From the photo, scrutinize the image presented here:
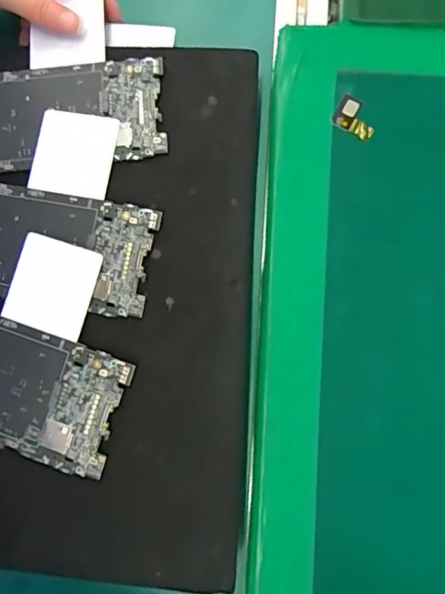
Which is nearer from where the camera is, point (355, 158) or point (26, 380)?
point (26, 380)

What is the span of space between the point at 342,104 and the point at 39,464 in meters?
0.308

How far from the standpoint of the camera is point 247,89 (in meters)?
0.338

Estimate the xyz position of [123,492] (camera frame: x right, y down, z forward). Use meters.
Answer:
(-0.060, 0.115, 0.314)

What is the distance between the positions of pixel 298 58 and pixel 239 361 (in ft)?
0.709

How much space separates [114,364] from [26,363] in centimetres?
5.7

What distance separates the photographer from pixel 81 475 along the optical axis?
1.013ft

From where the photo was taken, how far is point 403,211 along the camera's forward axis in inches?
13.72

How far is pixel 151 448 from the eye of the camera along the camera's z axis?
12.75 inches

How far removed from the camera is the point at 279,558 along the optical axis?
0.329 m

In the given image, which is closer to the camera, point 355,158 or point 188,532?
point 188,532

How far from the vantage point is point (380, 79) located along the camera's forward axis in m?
0.349

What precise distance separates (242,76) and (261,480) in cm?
26.5

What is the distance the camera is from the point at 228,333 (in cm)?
33.1

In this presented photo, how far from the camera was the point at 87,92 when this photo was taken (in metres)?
0.329

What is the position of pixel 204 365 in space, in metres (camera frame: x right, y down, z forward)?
(-0.012, 0.043, 0.332)

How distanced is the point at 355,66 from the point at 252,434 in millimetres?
262

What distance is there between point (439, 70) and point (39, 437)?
0.359 meters

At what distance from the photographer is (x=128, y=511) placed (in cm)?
31.2

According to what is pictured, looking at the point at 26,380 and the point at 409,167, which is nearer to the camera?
the point at 26,380

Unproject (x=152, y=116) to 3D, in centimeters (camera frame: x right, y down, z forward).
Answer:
(-4.8, -12.3, 32.9)
